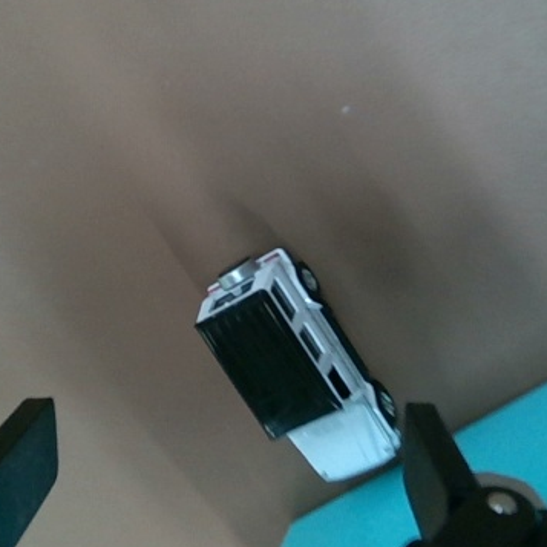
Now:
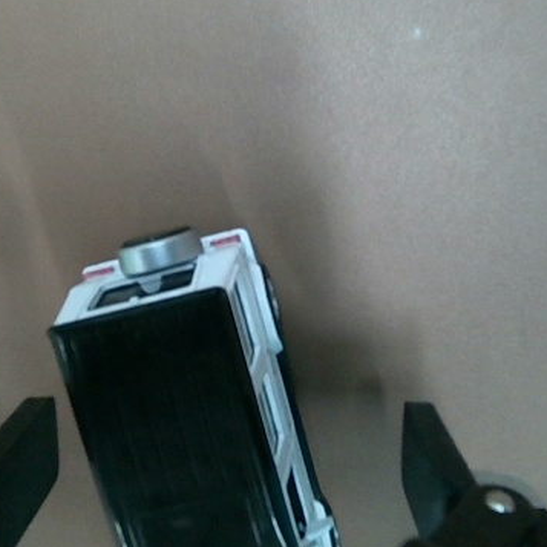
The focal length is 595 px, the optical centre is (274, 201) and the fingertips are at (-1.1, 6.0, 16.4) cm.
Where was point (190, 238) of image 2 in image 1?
[250, 263]
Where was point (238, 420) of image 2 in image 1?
[291, 350]
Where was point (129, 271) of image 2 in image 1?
[225, 287]
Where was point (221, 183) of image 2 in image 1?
[266, 222]
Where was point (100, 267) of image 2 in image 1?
[217, 283]
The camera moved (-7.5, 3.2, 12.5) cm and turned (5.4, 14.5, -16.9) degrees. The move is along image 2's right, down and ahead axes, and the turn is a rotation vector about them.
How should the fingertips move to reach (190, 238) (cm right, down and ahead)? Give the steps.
In image 1: (250, 263)
Lens distortion: small
Corrected for the turn = (250, 263) rotated by (-5.4, -14.5, 16.9) degrees = (68, 291)
Disparity in x = 68 − 190 = -122 px
Pixels from centre = 68 − 274 = -206 px
Depth = (focal length × move right − pixels from centre × move ahead) ÷ disparity = (595 × (-7.5) − (-206) × 12.5) ÷ (-122) = (-4462.5 − (-2575)) ÷ (-122) = -1887.5 ÷ (-122) = 15.5 cm
Right of the camera = (x − centre x) × depth ÷ focal length = (190 − 274) × 15.5 ÷ 595 = -2.2 cm
Down from the camera = (y − centre y) × depth ÷ focal length = (238 − 201) × 15.5 ÷ 595 = 1.0 cm
From the fingertips = (right, down, depth) − fingertips = (-2.2, 1.0, 15.5) − (-1.1, 6.0, 16.4) = (-1.1, -5.0, -0.9) cm
Between the fingers? no
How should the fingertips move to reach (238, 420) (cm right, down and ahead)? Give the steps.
In image 1: (291, 350)
Lens distortion: small
Corrected for the turn = (291, 350) rotated by (-5.4, -14.5, 16.9) degrees = (82, 392)
Disparity in x = 82 − 238 = -156 px
Pixels from centre = 82 − 274 = -192 px
Depth = (focal length × move right − pixels from centre × move ahead) ÷ disparity = (595 × (-7.5) − (-192) × 12.5) ÷ (-156) = (-4462.5 − (-2400)) ÷ (-156) = -2062.5 ÷ (-156) = 13.2 cm
Right of the camera = (x − centre x) × depth ÷ focal length = (238 − 274) × 13.2 ÷ 595 = -0.8 cm
Down from the camera = (y − centre y) × depth ÷ focal length = (420 − 201) × 13.2 ÷ 595 = 4.9 cm
From the fingertips = (right, down, depth) − fingertips = (-0.8, 4.9, 13.2) − (-1.1, 6.0, 16.4) = (0.3, -1.1, -3.2) cm
Between the fingers? maybe
